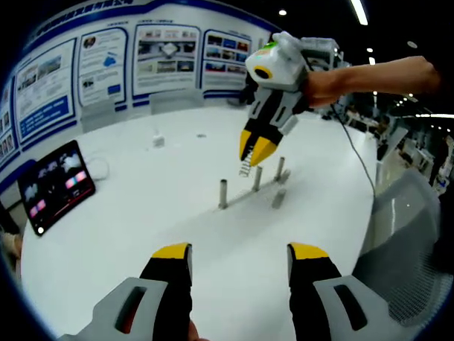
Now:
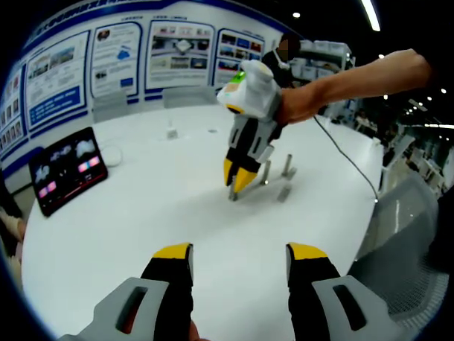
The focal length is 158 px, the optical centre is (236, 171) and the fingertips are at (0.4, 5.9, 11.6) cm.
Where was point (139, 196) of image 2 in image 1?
[127, 210]
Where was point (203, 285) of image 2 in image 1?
[202, 293]
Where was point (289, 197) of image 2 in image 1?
[285, 202]
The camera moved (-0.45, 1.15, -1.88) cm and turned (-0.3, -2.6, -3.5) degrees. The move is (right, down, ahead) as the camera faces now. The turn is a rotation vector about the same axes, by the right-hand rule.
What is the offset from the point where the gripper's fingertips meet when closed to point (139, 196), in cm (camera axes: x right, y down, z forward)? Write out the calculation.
Match in image 1: (127, 210)
Lens distortion: too large to triangulate
Estimated depth ~ 26.7 cm
Right of the camera ~ -19.2 cm
Down from the camera ~ 4.9 cm
From the fingertips = (right, down, depth) - fingertips = (-19.2, 4.9, 26.7) - (0.4, 5.9, 11.6) = (-19.6, -1.0, 15.1) cm
If I closed now, would that point be between the fingertips? no
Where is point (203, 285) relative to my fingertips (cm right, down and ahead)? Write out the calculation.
Match in image 1: (202, 293)
Lens distortion: too large to triangulate
Estimated depth ~ 15.5 cm
Right of the camera ~ -4.1 cm
Down from the camera ~ 14.1 cm
From the fingertips = (right, down, depth) - fingertips = (-4.1, 14.1, 15.5) - (0.4, 5.9, 11.6) = (-4.5, 8.2, 3.9) cm
If I closed now, would that point be between the fingertips? no
